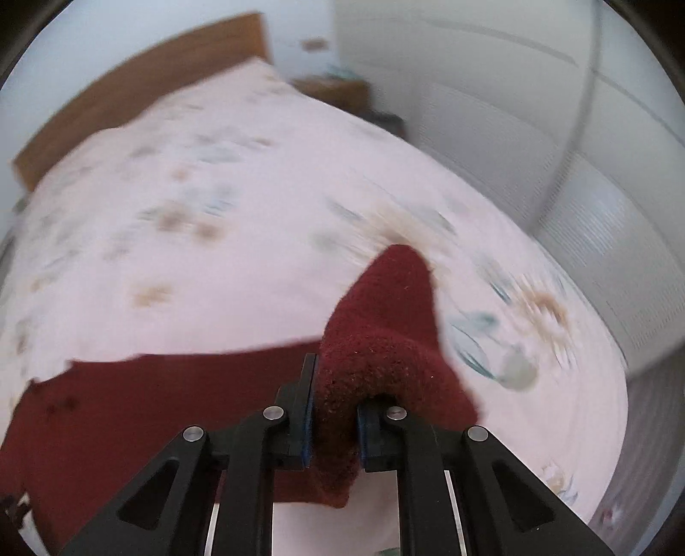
Taking the spot at pixel (163, 319) as the reference, the spot at pixel (230, 161) is farther away by 202 mm.
Between the small wooden bedside table located at (338, 92) and the spot at pixel (264, 283), the one that comes first in depth is the spot at pixel (264, 283).
The spot at pixel (166, 347) lies at roughly 255 mm from the camera.
The direct distance between the small wooden bedside table located at (338, 92) and the spot at pixel (166, 347) works out to 1525 mm.
The z-distance from the camera to the spot at pixel (434, 146) is 1080 mm.
The estimated distance from the spot at pixel (230, 161) to the spot at pixel (163, 319) is 369 mm.
Along the camera's viewing axis, the spot at pixel (245, 100) is 767 mm out.
The camera's distance to the spot at pixel (552, 288) comes out to 267 mm.
